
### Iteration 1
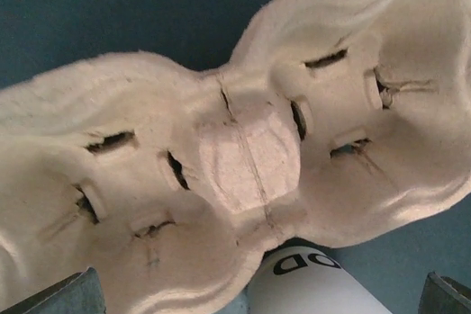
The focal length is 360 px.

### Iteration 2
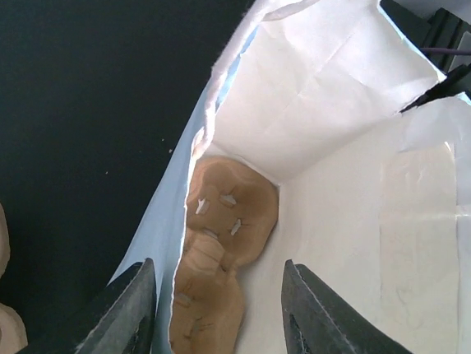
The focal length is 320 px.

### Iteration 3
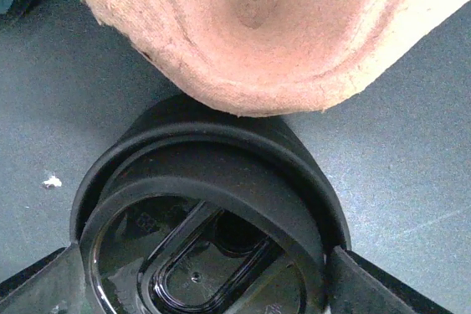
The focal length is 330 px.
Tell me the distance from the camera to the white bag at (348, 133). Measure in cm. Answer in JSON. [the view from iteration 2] {"estimate_cm": 25.4}
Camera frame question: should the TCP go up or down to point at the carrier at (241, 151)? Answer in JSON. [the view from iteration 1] {"estimate": "up"}
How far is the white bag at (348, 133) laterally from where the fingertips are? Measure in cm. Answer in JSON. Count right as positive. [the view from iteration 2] {"right_cm": 10.1}
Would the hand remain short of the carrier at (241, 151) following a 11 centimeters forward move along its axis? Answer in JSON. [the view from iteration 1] {"estimate": false}
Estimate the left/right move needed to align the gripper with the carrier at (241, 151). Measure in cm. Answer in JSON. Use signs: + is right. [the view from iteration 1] {"right_cm": -0.8}
